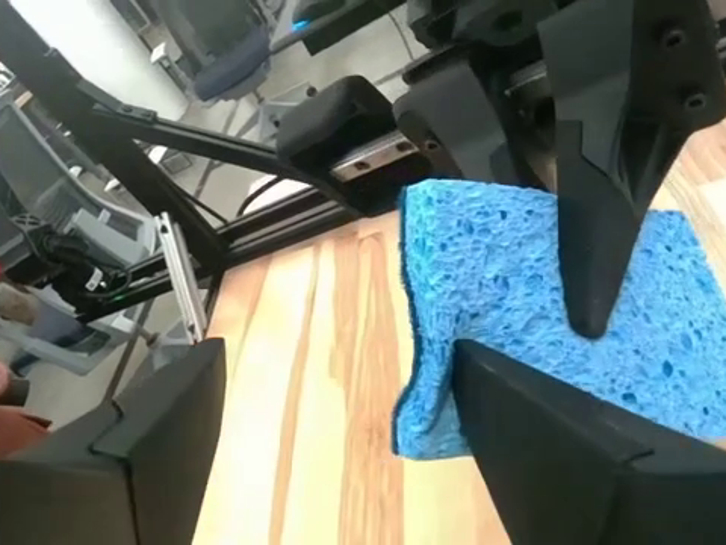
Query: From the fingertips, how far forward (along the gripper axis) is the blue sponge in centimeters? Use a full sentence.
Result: The forward distance from the fingertips along the gripper's axis to the blue sponge is 1.8 centimetres.
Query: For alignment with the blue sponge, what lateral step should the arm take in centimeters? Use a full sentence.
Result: Relative to the jaws, the side-to-side position of the blue sponge is 9.2 centimetres to the right.
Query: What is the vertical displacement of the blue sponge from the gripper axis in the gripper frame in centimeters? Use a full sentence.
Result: Measured in the wrist cam image, the blue sponge's vertical distance from the end effector's aim line is 1.4 centimetres down.
